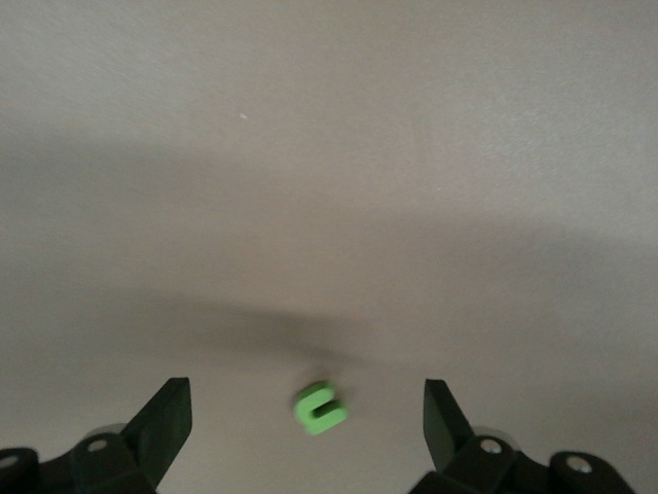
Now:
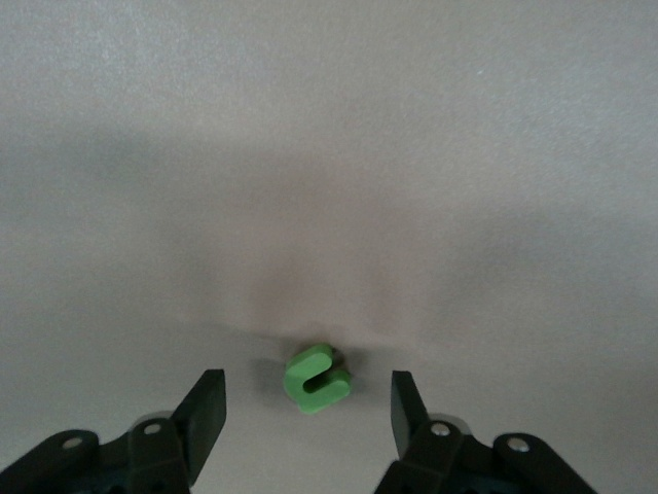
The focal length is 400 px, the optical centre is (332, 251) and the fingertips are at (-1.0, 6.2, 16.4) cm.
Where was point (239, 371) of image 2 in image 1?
[234, 400]
